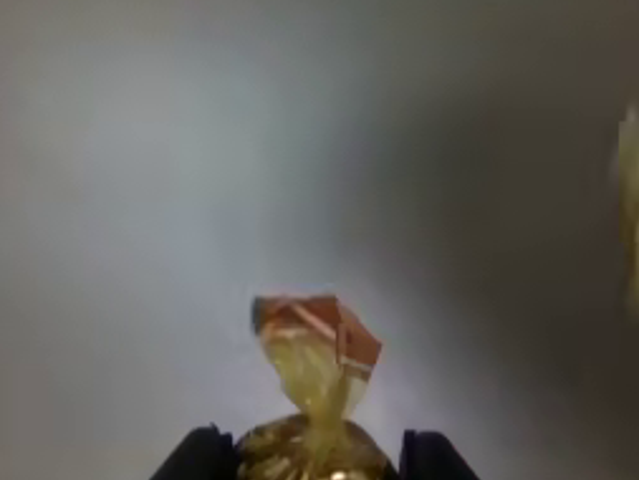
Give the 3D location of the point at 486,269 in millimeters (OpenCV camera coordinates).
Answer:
(51, 9, 254)

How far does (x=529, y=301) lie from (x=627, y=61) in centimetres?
7.8

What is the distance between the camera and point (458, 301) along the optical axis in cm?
25.6

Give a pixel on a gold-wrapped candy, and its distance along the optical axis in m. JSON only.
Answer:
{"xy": [314, 380], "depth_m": 0.090}

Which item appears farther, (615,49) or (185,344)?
(185,344)

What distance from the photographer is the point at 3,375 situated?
0.888 ft

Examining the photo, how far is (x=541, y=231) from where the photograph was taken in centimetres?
25.1

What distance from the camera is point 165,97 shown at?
0.254 meters

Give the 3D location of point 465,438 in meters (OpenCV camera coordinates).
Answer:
(0.046, 0.061, 0.261)

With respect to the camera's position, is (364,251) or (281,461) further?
(364,251)

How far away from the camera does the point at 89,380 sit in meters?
0.268

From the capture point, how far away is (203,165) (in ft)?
0.840

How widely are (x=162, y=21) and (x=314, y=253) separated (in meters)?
0.085

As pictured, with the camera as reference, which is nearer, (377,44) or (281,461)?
(281,461)

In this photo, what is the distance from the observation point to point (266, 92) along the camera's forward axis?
0.252 meters

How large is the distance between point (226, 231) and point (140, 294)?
3.4 cm

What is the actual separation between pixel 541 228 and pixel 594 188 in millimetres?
20

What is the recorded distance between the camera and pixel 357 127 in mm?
251
